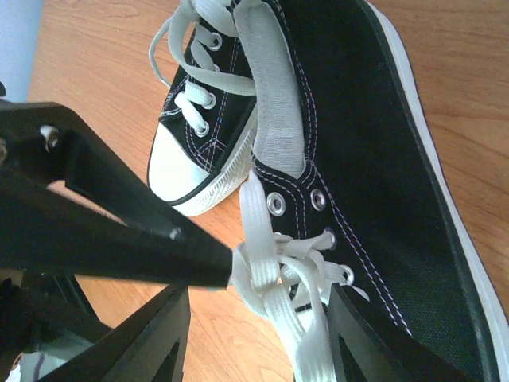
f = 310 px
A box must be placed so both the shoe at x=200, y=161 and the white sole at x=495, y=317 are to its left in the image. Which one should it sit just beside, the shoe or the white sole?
The white sole

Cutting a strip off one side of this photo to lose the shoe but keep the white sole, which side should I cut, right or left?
Left

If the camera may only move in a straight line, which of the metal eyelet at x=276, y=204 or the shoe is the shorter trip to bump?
The metal eyelet

